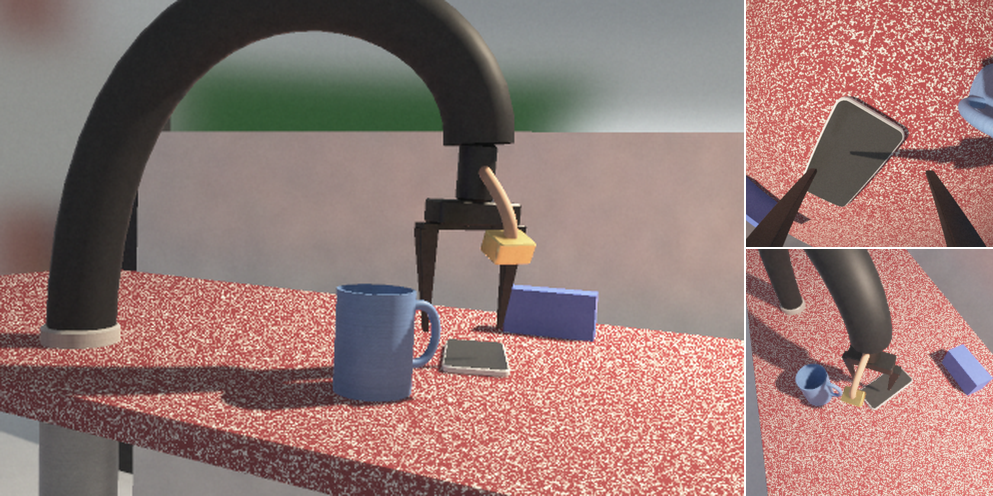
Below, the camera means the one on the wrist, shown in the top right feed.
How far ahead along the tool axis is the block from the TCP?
10 millimeters
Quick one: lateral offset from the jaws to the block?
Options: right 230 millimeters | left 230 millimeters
left 230 millimeters
